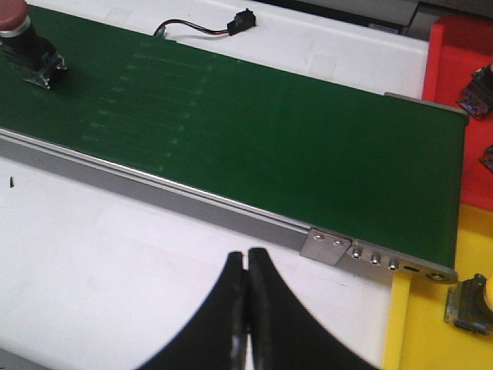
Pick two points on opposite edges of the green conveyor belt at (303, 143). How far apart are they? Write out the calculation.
Real span ~ 37.0 cm
Edges: (69, 71), (459, 191)
Span in pixels = sqrt((459 - 69)**2 + (191 - 71)**2) = 408 px
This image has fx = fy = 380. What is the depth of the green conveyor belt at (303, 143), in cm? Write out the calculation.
Depth = focal length * real span / span in pixels = 380 * 37.0 / 408 = 34.5 cm
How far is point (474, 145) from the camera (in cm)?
41.5
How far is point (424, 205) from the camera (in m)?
0.309
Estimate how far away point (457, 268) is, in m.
0.353
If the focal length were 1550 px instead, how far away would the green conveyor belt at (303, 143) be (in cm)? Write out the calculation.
Depth = focal length * real span / span in pixels = 1550 * 37.0 / 408 = 140.6 cm
